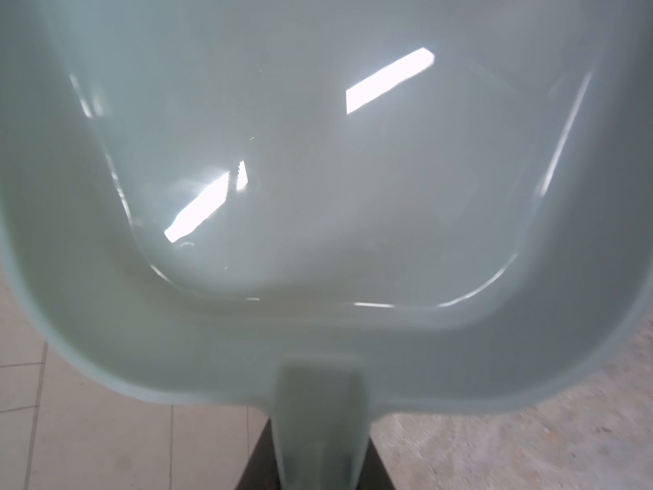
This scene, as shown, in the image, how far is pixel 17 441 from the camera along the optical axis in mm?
218

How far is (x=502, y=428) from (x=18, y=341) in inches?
18.83

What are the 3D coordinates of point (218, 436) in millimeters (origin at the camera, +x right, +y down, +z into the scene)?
(-151, 249, 361)

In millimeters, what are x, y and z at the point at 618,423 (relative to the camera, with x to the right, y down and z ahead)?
(248, 142, 242)

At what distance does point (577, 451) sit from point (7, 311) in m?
0.54

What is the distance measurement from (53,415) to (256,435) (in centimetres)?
25.9

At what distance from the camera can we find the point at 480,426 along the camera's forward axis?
0.948 ft

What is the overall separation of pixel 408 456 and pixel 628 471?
185 millimetres

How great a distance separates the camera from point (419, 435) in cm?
31.6

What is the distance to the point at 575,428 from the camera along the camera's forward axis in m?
0.26

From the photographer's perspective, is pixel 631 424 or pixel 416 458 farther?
pixel 416 458

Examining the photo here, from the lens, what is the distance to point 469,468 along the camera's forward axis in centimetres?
28.7

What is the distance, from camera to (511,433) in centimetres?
27.6

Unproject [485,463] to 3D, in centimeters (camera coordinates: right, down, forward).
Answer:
(16.2, 21.0, 28.1)

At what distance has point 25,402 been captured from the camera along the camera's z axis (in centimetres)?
22.8

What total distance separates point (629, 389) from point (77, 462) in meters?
0.51

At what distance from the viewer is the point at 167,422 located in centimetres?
31.6

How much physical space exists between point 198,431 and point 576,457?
0.41 metres

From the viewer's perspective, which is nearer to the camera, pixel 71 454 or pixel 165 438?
pixel 71 454

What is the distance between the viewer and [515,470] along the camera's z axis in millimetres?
268
